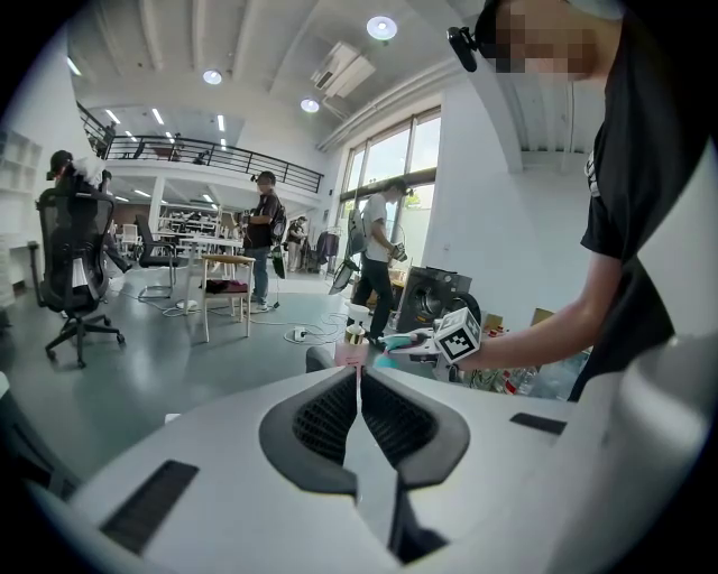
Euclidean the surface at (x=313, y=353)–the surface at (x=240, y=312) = 5.7 feet
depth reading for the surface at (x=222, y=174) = 12.8 feet
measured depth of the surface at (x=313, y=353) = 0.9 feet
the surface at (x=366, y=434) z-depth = 2.6 feet
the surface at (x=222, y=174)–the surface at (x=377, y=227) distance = 19.4 feet
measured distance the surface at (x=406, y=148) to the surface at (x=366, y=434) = 16.6 feet
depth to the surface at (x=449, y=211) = 8.0 feet
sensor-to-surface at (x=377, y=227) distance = 4.9 feet
